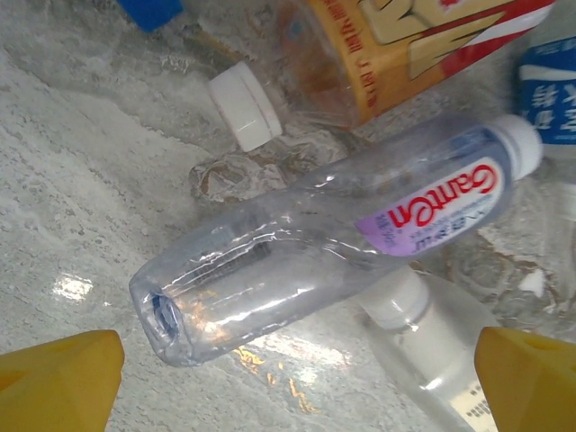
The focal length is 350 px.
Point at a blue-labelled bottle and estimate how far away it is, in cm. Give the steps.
Position in the image: (301, 247)
Endpoints: (141, 319), (539, 139)
Size in pixels = √((539 − 141)² + (319 − 139)²) = 437 px
Physical size ≈ 18.2 cm
Depth = focal length × physical size ÷ size in pixels = 350 × 18.2 ÷ 437 = 14.6 cm
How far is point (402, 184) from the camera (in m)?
0.14
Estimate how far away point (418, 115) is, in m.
0.18
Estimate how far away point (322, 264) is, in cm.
13.4
